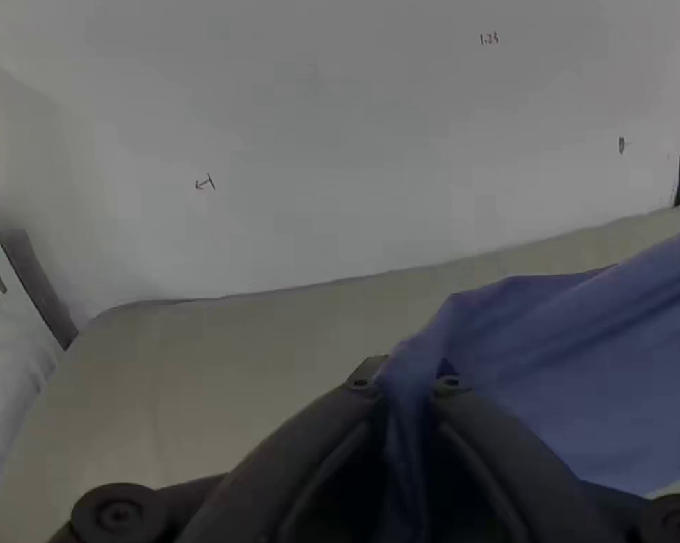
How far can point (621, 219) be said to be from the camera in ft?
2.699

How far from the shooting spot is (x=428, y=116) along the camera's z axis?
0.733m

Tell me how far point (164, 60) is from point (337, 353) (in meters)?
0.665

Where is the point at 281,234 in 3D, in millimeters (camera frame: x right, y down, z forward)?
(-133, -81, 892)

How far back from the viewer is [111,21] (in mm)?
633

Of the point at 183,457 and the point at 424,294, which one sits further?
the point at 424,294

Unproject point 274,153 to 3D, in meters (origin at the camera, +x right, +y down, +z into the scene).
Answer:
(-0.140, -0.239, 0.787)

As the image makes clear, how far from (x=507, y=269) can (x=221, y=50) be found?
2.436 ft

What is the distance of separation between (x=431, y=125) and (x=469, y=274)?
1.071ft

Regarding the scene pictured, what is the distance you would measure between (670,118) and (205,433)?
1.222 m

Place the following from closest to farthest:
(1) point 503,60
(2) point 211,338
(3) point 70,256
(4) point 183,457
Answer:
1. (4) point 183,457
2. (1) point 503,60
3. (2) point 211,338
4. (3) point 70,256

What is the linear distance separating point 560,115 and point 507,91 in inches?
5.72

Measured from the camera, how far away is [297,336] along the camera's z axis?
77.3 cm

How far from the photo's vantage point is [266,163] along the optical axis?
800 mm

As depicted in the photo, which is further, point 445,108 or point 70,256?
point 70,256

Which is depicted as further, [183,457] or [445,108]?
[445,108]

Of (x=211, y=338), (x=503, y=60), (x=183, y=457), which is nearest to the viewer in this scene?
(x=183, y=457)

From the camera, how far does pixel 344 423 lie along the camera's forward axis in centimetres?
9.0

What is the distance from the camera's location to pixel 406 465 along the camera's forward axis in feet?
0.314

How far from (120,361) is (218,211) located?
0.402m

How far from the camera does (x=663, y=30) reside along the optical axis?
1.880 ft

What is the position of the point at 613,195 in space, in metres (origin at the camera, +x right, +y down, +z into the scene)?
(0.685, -0.170, 0.818)

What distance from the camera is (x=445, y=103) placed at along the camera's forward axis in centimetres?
71.7
